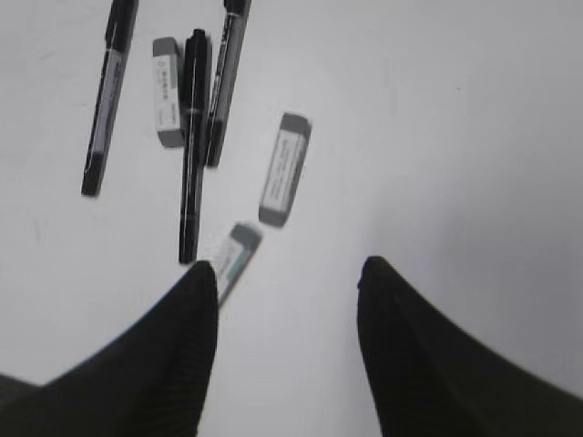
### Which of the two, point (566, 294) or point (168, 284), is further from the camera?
Point (168, 284) is more distant.

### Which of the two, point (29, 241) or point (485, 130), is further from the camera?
Point (29, 241) is more distant.

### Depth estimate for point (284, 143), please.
The depth is 0.248 meters.

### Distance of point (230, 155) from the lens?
Maybe 0.262 meters.

